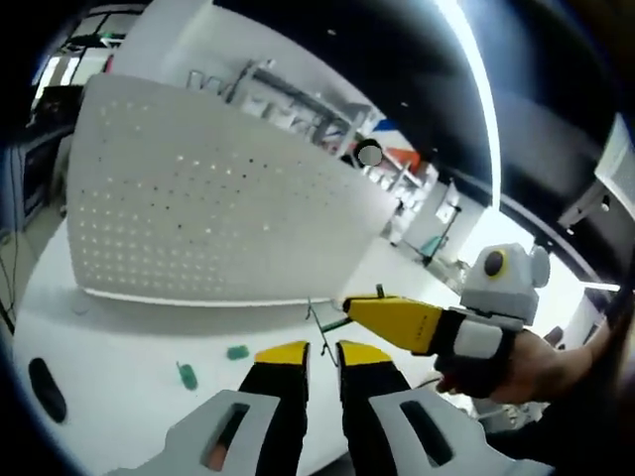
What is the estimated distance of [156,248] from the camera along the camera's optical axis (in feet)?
0.872

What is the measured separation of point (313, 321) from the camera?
525 mm

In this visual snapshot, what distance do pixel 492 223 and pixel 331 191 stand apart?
5.653m

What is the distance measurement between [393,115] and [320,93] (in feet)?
4.680

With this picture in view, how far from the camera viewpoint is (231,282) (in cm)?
39.6

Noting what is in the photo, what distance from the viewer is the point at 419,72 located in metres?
1.777

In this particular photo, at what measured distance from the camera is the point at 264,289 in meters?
0.460

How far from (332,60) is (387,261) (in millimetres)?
2801

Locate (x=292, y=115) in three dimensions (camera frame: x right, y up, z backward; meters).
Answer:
(-0.301, 1.343, -1.938)

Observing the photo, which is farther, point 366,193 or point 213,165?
point 366,193

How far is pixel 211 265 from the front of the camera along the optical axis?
13.71 inches

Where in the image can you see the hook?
(334, 325)

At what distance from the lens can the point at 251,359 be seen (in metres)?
0.337

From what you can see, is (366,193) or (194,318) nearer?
(194,318)

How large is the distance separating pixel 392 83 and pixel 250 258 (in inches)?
124.64

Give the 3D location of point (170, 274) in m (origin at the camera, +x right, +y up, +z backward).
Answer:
(-0.268, -0.057, -0.304)

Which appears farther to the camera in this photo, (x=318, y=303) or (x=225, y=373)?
(x=318, y=303)

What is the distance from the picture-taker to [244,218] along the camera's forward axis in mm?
337
